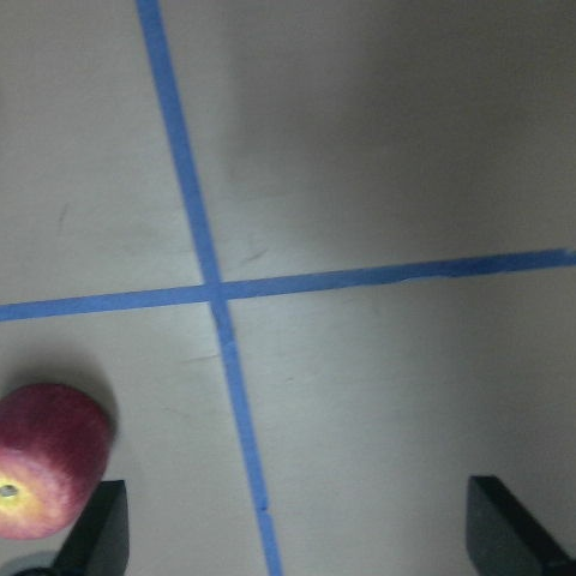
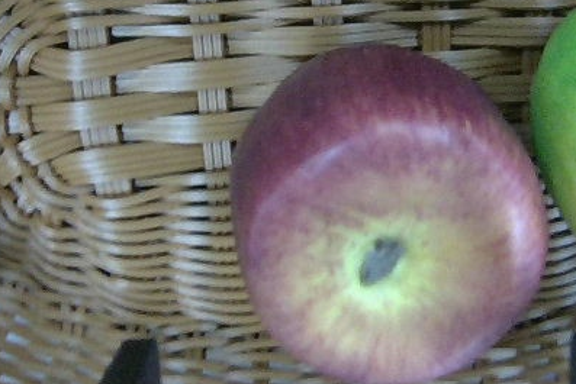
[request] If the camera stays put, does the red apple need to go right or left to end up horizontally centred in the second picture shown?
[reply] left
